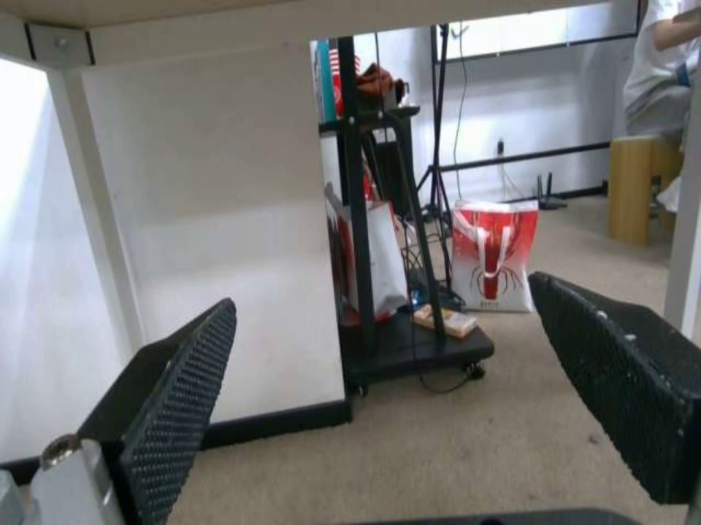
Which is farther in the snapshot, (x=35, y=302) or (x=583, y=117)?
(x=583, y=117)

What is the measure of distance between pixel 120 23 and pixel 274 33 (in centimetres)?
25.8

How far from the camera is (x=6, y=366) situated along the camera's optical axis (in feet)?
2.708

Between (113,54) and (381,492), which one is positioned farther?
(381,492)

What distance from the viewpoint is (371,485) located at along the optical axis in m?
0.743

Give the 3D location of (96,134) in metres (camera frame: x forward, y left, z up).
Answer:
(0.738, 0.545, 0.216)

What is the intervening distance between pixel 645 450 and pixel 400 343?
991mm

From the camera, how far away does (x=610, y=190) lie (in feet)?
6.401

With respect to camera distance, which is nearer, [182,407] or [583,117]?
[182,407]

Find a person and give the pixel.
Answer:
(661, 66)

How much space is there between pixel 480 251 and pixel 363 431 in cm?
70.4

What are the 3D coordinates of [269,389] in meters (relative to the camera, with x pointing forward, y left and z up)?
(0.889, 0.207, -0.227)

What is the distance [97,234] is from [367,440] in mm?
674

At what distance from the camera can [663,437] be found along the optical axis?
7.0 centimetres

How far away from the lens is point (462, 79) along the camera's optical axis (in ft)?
9.181

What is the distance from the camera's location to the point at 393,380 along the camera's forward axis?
105.8 cm

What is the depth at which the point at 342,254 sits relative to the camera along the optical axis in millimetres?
1138

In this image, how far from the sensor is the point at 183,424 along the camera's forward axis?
84mm
